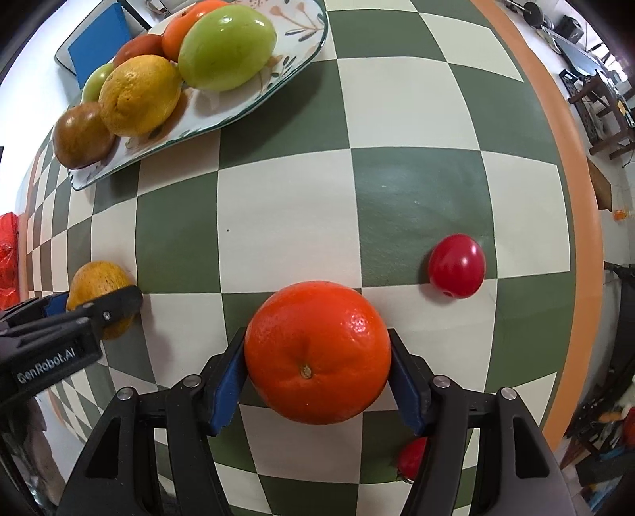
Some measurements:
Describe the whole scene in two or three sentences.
A round table with a green and white checkered top and an orange-brown rim holds a patterned plate of fruit, with a few more round fruits or tomatoes lying on the tabletop. Black gripper jaws reach in from the bottom around a large orange-red fruit, and another black gripper is by a yellowish fruit on the left. Furniture and assorted items are visible on the floor beyond the table.

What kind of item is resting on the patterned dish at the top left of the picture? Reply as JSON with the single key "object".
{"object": "fruit"}

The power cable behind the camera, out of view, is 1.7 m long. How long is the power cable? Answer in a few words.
1.7 m long

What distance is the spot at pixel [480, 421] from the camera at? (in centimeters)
Its depth is about 5.6 centimetres.

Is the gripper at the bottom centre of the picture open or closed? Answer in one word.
Open

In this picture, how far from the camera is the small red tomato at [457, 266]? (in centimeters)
Close to 8.9 centimetres.

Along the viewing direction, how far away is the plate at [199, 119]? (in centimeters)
Estimated at 11.2 centimetres.

